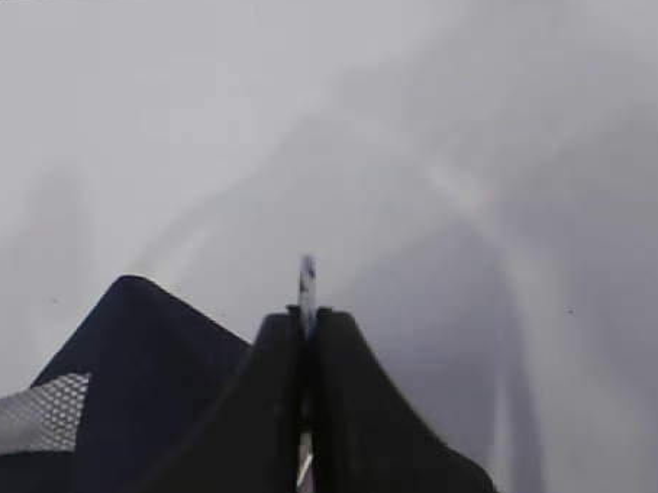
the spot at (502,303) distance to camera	34.8 cm
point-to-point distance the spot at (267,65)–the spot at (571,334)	24.4 cm
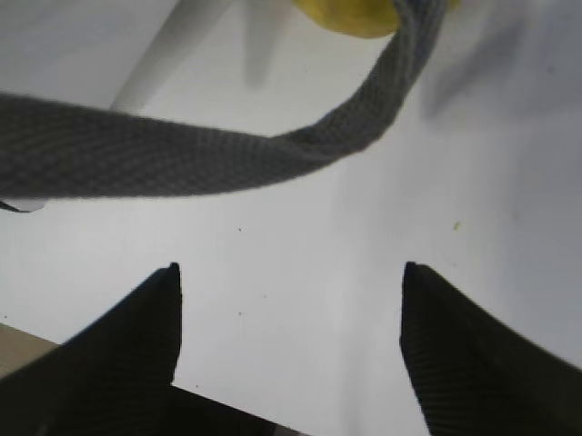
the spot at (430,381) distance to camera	10.0 cm
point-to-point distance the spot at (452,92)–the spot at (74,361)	15.0 cm
